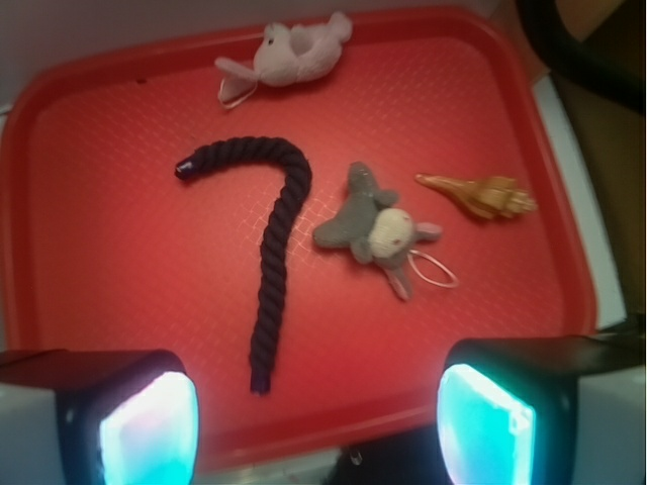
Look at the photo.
- Give me the range from the camera to the spot at [523, 226]. Reply in plain English.
- From the viewpoint of this photo, the spot at [523, 226] is 24.5 cm away.
- Could you estimate how far the spot at [410, 263] is from the camera? Reply in plain English.
- The spot at [410, 263] lies at roughly 22.7 cm from the camera.
- How far does the camera sit from the spot at [268, 224]? Reply in plain English.
- In camera coordinates, the spot at [268, 224] has a depth of 22.6 cm.
